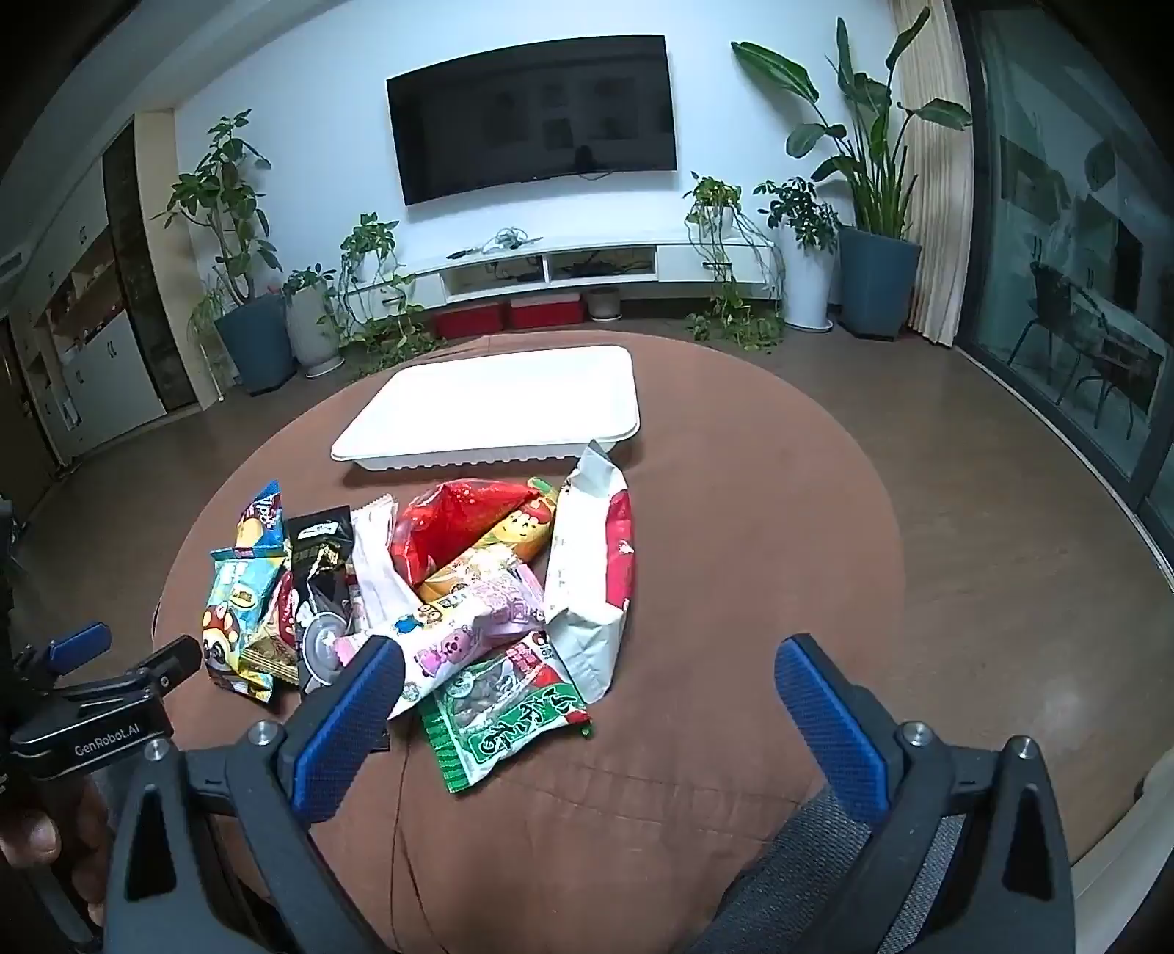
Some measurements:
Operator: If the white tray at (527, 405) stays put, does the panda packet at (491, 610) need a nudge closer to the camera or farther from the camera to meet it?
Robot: Farther.
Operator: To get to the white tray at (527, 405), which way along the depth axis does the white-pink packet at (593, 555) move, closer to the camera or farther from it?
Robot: Farther.
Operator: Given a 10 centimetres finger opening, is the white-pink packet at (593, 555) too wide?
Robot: No.
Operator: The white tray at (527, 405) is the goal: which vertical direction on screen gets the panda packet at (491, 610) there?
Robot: Up.
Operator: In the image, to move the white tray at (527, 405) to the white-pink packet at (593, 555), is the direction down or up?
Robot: Down.
